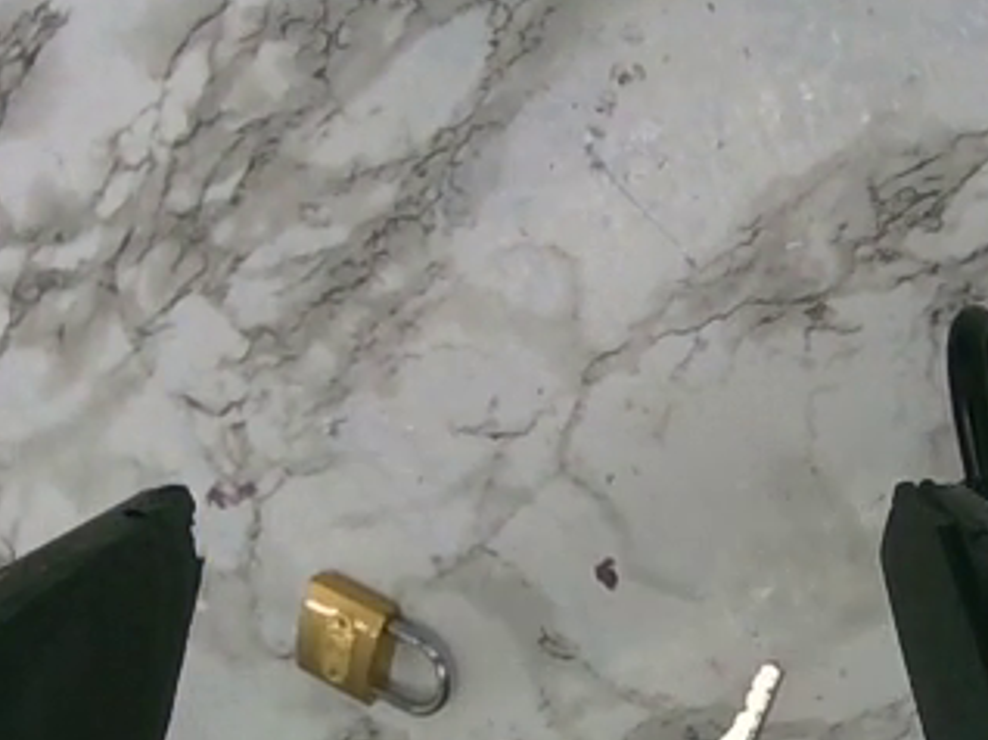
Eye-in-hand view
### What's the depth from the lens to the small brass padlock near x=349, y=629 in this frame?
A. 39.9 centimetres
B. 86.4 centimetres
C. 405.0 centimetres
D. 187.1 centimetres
A.

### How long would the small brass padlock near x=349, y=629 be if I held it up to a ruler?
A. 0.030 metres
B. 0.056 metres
B.

